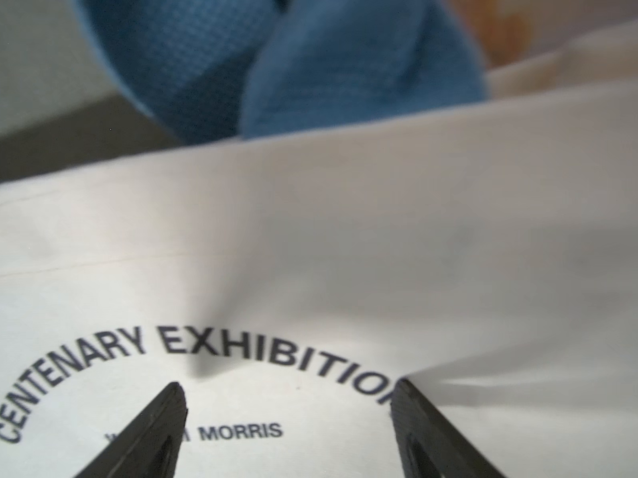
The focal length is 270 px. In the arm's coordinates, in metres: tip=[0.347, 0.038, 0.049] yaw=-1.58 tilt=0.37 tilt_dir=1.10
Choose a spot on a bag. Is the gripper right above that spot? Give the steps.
Bag: pixel (331, 269)
Going straight down, the gripper lands at: (291, 394)
Error right in the image ≈ 0.012 m
Error up in the image ≈ 0.045 m
Image right, in the arm's axes = (cos(yaw), sin(yaw)) = (cos(-1.58), sin(-1.58)) = (-0.009, -1.000)
Image up, in the arm's axes = (-sin(yaw), cos(yaw)) = (1.000, -0.009)
Move = error right × image right + error up × image up = 0.012 × (-0.009, -1.000) + 0.045 × (1.000, -0.009) = (0.045, -0.012) m
Target = tip + move = (0.347, 0.038) + (0.045, -0.012) = (0.392, 0.026) m
Length of the move = √(0.045² + (-0.012)²) = 0.047 m
Lined up (within 0.02 m)? 0.047 ≥ 0.02, so no
